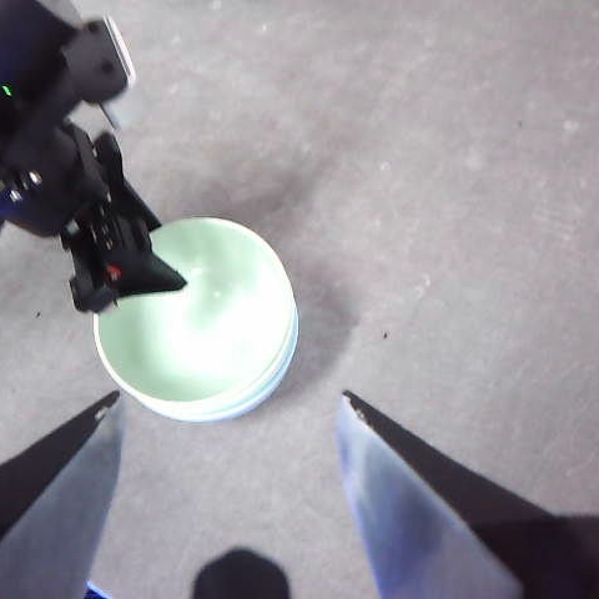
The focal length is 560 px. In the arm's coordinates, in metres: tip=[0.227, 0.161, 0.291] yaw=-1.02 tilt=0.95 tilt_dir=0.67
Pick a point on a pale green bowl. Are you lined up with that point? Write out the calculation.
Pale green bowl: pixel (195, 346)
Spot straight below the gripper: (298, 570)
Offset right in the picture ≈ -0.067 m
Offset up in the picture ≈ 0.148 m
Picture right, in the arm's axes = (cos(yaw), sin(yaw)) = (cos(-1.02), sin(-1.02)) = (0.523, -0.852)
Picture up, in the arm's axes = (-sin(yaw), cos(yaw)) = (0.852, 0.523)
Move = offset right · picture right + offset up · picture up = -0.067 · (0.523, -0.852) + 0.148 · (0.852, 0.523) = (0.091, 0.134) m
Goal = tip + move = (0.227, 0.161) + (0.091, 0.134) = (0.318, 0.295) m
Length of the move = √(0.091² + 0.134²) = 0.162 m
Lined up (within 0.02 m)? 0.162 ≥ 0.02, so no
